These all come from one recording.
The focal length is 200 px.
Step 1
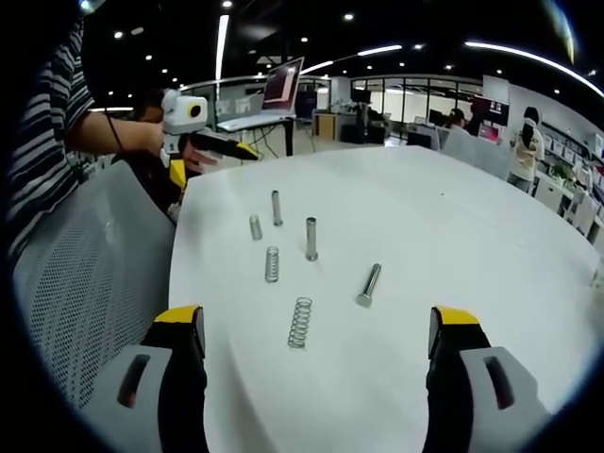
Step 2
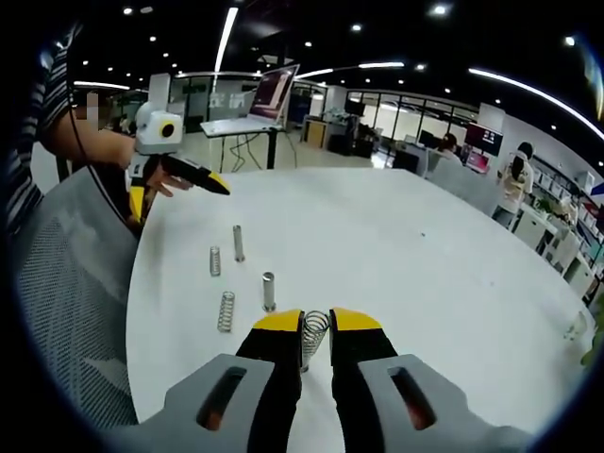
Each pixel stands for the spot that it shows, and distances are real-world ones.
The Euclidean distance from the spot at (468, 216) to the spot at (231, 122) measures 107.2cm.
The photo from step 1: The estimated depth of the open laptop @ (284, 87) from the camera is 67.8cm.
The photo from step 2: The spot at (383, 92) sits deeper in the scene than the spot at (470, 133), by 239.6cm.
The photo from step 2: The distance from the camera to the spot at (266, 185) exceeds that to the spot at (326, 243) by 20.3cm.
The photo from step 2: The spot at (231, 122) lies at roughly 73.5cm from the camera.
